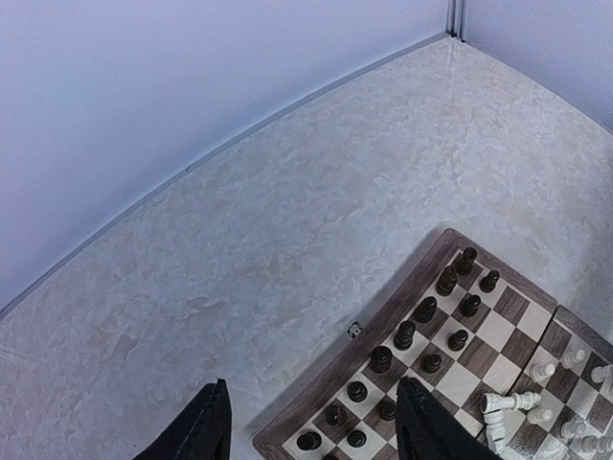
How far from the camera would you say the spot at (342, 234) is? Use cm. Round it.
About 38 centimeters

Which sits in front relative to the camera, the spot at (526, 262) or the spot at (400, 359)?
The spot at (400, 359)

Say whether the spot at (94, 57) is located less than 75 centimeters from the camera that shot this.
Yes

